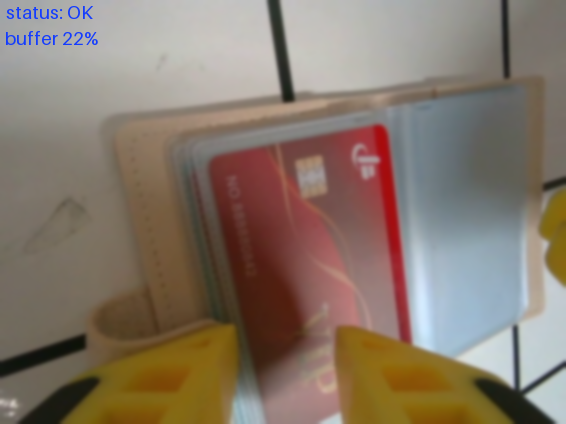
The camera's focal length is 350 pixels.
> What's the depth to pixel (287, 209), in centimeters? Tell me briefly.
Close to 9 centimeters.
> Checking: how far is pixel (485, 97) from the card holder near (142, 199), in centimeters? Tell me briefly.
It's about 12 centimeters.
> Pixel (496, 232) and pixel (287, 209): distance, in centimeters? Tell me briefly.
About 9 centimeters, straight-line.
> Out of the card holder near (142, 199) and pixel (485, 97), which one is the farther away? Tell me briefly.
Pixel (485, 97) is more distant.
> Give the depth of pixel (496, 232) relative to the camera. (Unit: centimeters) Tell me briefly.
The camera is 14 centimeters from pixel (496, 232).
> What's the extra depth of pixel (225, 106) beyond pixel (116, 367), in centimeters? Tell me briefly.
Pixel (225, 106) is 3 centimeters farther back.
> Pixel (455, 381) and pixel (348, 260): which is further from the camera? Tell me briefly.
Pixel (348, 260) lies farther out.
